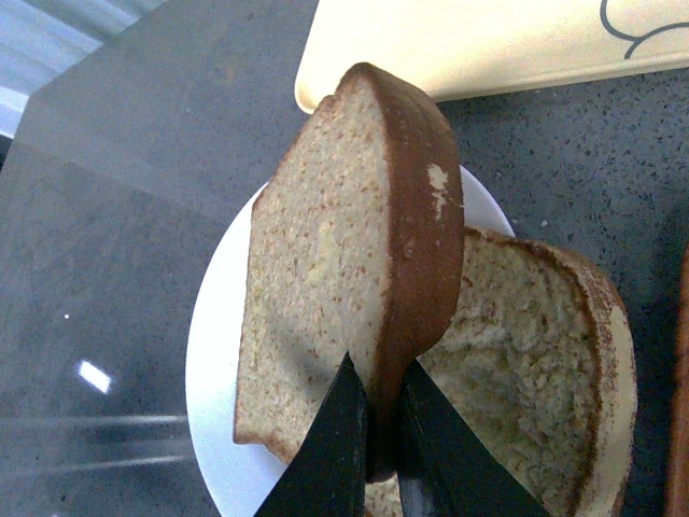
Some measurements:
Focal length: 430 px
Question: What's the camera's distance to pixel (632, 307) (cm)? Number only.
Answer: 15.1

Question: what's the real distance pixel (376, 263) to pixel (470, 53)
I need it in cm. Number only.
Answer: 18.8

Question: what's the real distance pixel (419, 229) to pixel (233, 129)
I need it in cm. Number only.
Answer: 32.2

Question: Range to pixel (419, 229) (cm)? Number only.
Answer: 8.7

Question: Which sits in front relative to the camera, pixel (233, 129) or pixel (376, 263)?
Answer: pixel (376, 263)

